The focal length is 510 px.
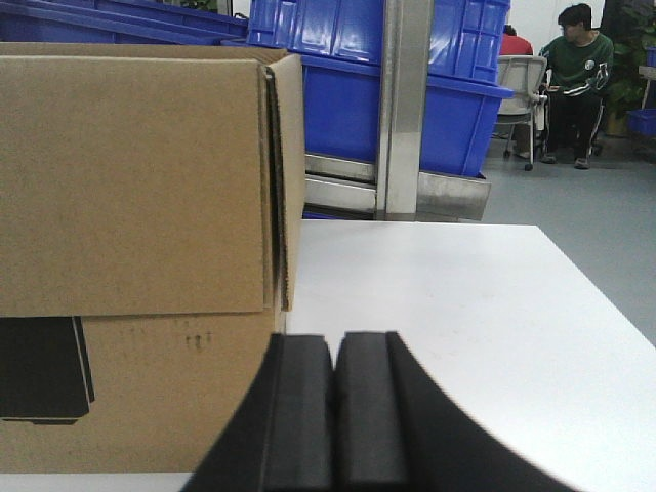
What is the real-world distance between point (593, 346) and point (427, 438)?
0.479m

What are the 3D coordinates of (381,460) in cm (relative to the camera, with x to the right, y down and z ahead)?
(0.8, 3.4, 7.5)

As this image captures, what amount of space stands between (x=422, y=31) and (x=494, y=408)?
523 millimetres

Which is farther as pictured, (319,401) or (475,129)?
(475,129)

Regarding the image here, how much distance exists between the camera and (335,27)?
0.773 m

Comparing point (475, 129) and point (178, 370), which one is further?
point (475, 129)

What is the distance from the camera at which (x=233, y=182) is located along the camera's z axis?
0.260 metres

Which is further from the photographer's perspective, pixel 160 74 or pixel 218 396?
pixel 218 396

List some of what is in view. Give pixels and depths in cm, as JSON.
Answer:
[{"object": "shelf", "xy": [399, 104], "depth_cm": 75.0}]

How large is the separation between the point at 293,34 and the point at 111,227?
0.597 meters

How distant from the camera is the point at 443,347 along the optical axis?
0.476m

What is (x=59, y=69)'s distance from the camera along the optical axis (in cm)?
23.8

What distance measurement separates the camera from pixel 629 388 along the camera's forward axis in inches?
16.91

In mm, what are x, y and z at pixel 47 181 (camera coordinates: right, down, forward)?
(-138, -22, 255)

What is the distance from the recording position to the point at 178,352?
0.984 feet

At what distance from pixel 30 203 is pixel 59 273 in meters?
0.039

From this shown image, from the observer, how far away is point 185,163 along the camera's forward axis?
0.255m

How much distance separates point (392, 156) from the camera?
0.772m
